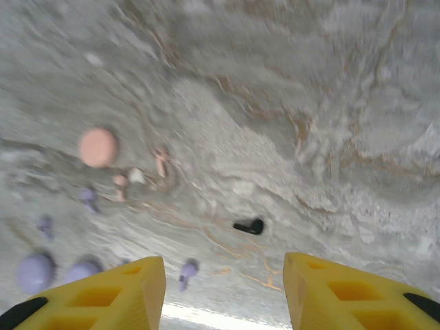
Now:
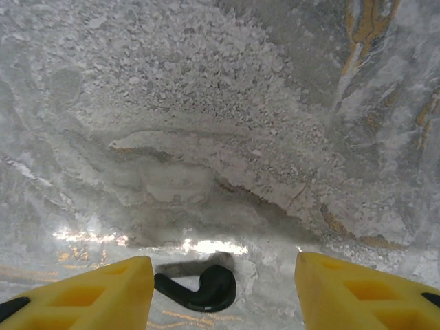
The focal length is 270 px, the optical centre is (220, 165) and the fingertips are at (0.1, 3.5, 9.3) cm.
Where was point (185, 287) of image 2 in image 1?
[245, 227]
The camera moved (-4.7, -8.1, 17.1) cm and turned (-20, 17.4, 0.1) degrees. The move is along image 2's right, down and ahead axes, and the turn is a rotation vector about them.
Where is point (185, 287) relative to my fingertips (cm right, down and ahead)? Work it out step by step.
Same point in image 1: (245, 227)
Lens distortion: small
With the camera's turn undone = (245, 227) rotated by (20, -17.4, -0.1) degrees = (162, 131)
Shift in y = 131 - 287 = -156 px
Pixels from centre = 131 - 165 = -34 px
Depth = (focal length · move down - pixels from centre · move ahead) / shift = (270 · (-8.1) - (-34) · 17.1) / (-156) = (-2187 - (-581.4)) / (-156) = -1605.6 / (-156) = 10.3 cm
Right of the camera = (x - centre x) · depth / focal length = (185 - 220) · 10.3 / 270 = -1.3 cm
Down from the camera = (y - centre y) · depth / focal length = (287 - 165) · 10.3 / 270 = 4.7 cm
From the fingertips = (right, down, depth) - fingertips = (-1.3, 4.7, 10.3) - (0.1, 3.5, 9.3) = (-1.4, 1.2, 1.0) cm
Between the fingers? maybe
